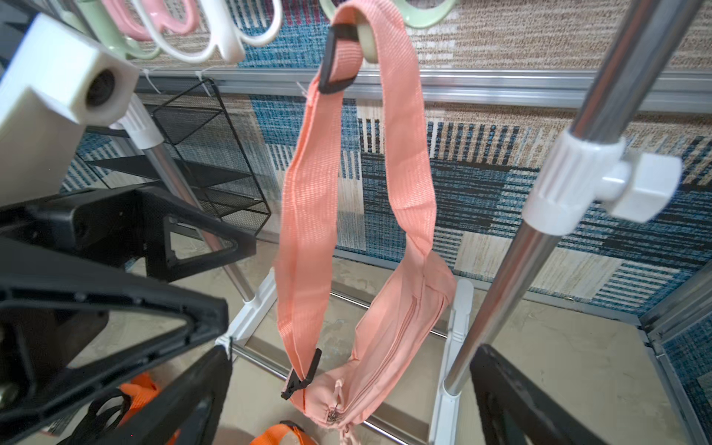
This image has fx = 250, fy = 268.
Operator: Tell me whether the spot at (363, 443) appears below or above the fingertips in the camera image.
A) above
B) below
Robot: B
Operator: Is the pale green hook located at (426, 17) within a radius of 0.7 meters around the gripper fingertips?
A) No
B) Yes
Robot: B
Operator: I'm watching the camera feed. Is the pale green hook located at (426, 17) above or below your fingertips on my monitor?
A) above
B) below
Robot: A
